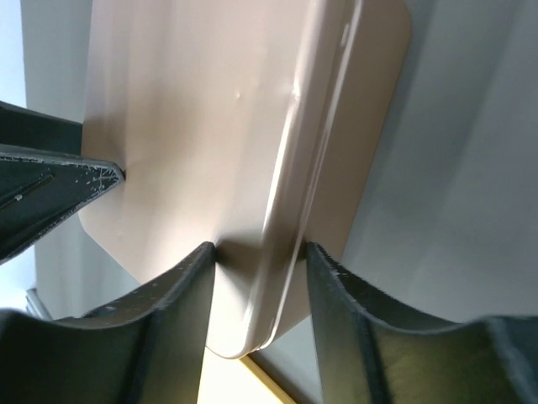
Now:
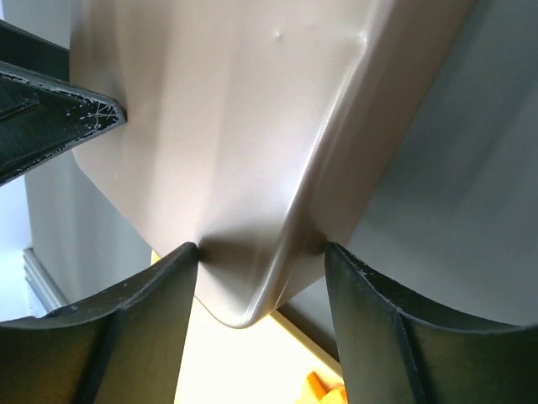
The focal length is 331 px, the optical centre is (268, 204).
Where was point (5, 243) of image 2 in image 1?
[9, 284]
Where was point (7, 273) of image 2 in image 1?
hidden
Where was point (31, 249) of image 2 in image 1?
[34, 290]
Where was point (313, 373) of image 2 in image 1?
out of view
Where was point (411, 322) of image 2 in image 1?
on the gripper
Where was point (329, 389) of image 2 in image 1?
out of view
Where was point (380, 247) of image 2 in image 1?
hidden
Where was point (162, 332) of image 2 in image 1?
on the gripper
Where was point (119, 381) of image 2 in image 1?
on the gripper
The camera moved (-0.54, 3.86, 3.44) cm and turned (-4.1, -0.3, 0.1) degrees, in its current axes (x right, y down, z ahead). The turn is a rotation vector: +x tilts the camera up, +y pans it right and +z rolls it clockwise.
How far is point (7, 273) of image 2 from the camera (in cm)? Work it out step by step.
Same point in image 1: hidden, so can't triangulate
Depth ≈ 67.8 cm
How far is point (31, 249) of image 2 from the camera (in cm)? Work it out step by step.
Same point in image 1: (34, 290)
Lens distortion: small
Without the rotation = (34, 290) rotated by (4.1, 0.3, -0.1) degrees = (40, 265)
Disparity in y = 265 − 249 = 16 px
Pixels from centre = 265 − 204 = 61 px
Depth = (focal length × move down − pixels from centre × move ahead) / disparity = (331 × 3.86 − 61 × 3.44) / 16 = (1277.66 − 209.84) / 16 = 1067.82 / 16 = 66.7 cm
